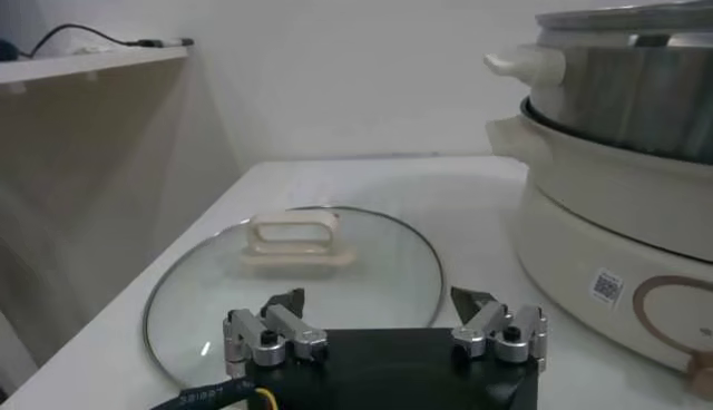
[INFO] true distance the white handle at 291,236 to the steamer at 624,211: 26.7 cm.
[INFO] distance camera to the white handle at 291,236: 36.0 cm.
[INFO] depth gap the spot at pixel 292,244 vs the steamer at 624,211: 13.2 cm.
